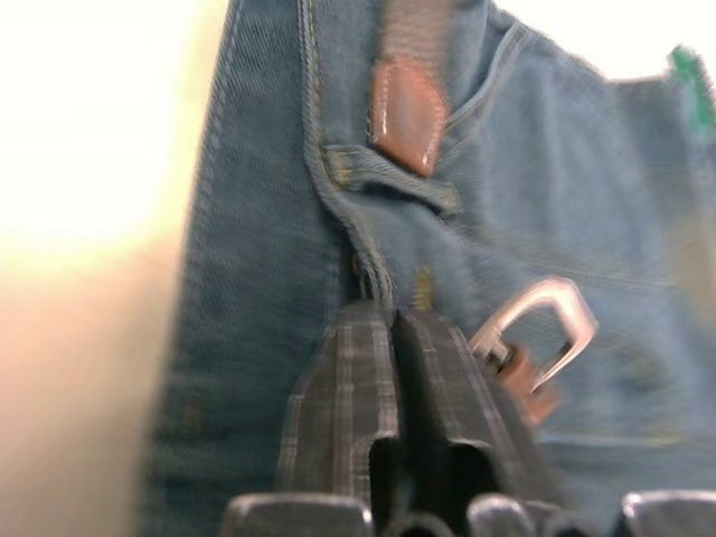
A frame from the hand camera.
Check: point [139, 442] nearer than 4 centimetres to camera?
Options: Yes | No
No
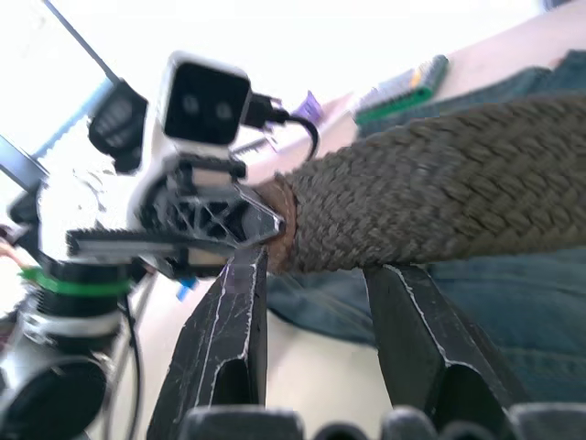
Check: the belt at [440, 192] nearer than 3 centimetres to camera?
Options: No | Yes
No
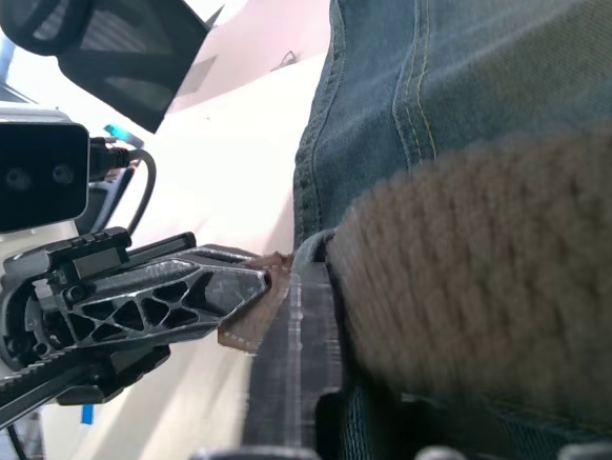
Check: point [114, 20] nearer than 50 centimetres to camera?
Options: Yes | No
No
